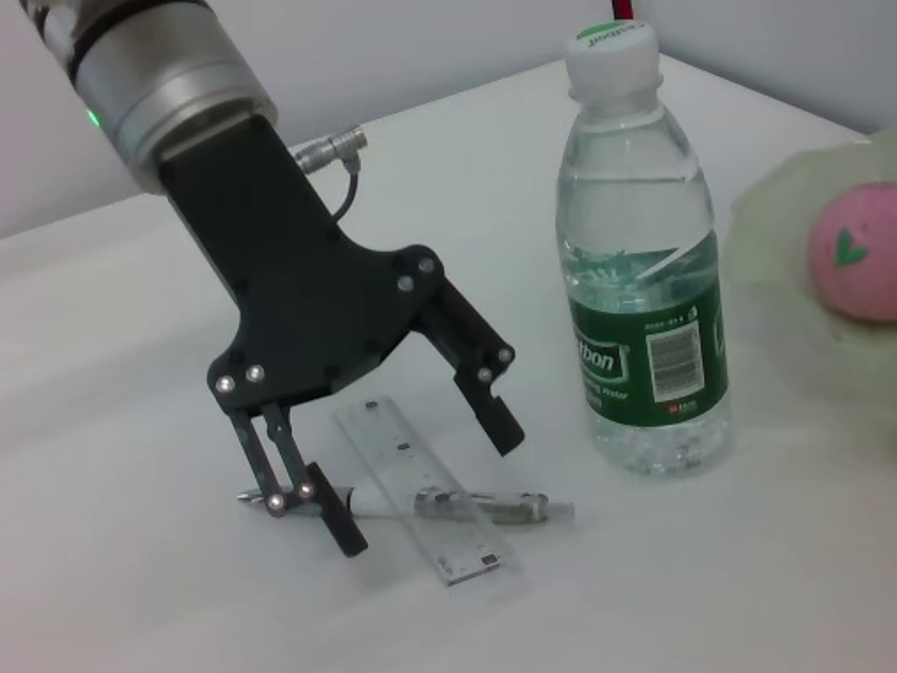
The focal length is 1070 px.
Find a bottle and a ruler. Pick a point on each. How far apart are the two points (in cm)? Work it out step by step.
Bottle: pixel (637, 241), depth ≈ 38.5 cm
Ruler: pixel (464, 548), depth ≈ 42.7 cm
Offset across the image ≈ 13.5 cm
Depth offset = 42.7 - 38.5 = 4.2 cm
Total distance = sqrt(offset across the image^2 + depth offset^2) = sqrt(13.5^2 + 4.2^2) = 14.1 cm
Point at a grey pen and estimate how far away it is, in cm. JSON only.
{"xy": [510, 510], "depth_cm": 43.1}
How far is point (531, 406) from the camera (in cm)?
50.2
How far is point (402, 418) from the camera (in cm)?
51.2
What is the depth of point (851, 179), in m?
0.54
